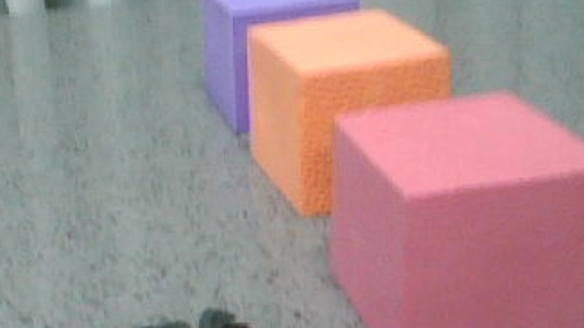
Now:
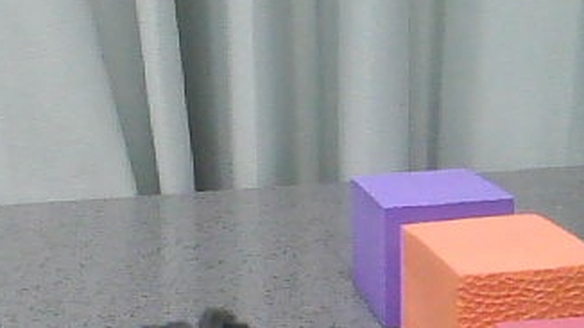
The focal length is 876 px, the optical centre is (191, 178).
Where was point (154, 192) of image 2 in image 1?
[1, 11]
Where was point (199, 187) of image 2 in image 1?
[48, 2]
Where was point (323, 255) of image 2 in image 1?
[177, 67]
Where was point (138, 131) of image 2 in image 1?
out of view
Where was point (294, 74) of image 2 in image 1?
out of view
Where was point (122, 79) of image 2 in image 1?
out of view
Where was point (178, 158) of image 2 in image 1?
out of view
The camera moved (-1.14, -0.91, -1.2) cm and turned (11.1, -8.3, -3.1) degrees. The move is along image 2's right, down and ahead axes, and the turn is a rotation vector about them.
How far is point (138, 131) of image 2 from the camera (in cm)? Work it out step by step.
In image 1: out of view, so can't triangulate
Estimated depth ≈ 67.7 cm
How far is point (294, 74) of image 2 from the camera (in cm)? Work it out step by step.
In image 1: out of view, so can't triangulate
Estimated depth ≈ 67.9 cm
